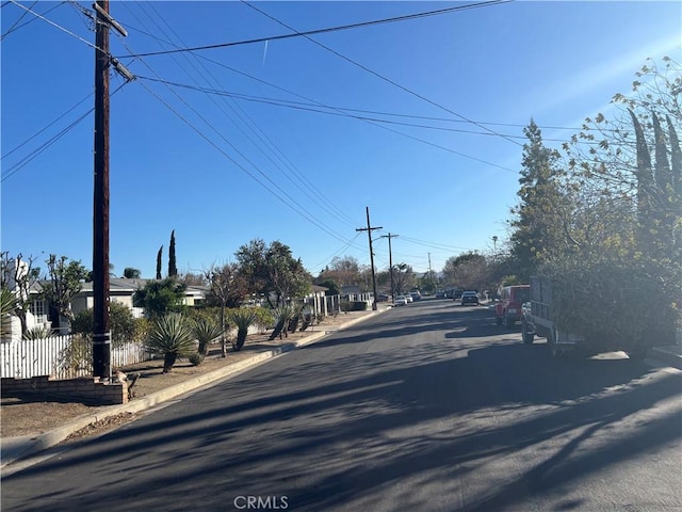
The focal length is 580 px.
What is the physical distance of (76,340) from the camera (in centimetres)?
1390

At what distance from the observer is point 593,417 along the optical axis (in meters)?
8.21

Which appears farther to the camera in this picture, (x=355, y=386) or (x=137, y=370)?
(x=137, y=370)

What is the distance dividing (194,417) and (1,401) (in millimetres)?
4322

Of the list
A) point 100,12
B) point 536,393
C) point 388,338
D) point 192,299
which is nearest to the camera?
point 536,393

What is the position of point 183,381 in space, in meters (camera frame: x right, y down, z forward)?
(-3.89, 3.10, 14.34)

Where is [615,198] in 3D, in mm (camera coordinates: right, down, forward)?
(7188, -1493, 15164)

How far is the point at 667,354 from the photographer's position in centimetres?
1358

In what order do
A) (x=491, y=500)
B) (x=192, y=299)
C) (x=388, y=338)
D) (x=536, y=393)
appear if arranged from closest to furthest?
(x=491, y=500)
(x=536, y=393)
(x=388, y=338)
(x=192, y=299)

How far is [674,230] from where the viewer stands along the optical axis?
1342 centimetres

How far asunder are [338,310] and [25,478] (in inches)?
2111

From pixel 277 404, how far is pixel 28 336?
10330mm

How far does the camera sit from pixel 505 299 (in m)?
27.7

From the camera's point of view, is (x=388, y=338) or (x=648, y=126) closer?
(x=648, y=126)

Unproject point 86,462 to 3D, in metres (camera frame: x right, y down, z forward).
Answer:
(-3.29, 2.67, 7.49)

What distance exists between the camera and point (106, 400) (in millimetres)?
11430

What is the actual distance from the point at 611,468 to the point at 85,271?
2592cm

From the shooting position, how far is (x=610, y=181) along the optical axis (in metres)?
14.9

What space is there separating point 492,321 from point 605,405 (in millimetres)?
23999

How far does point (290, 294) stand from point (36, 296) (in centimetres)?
1799

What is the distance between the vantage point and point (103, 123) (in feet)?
41.8

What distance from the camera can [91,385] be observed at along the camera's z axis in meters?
11.6

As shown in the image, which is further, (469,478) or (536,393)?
(536,393)
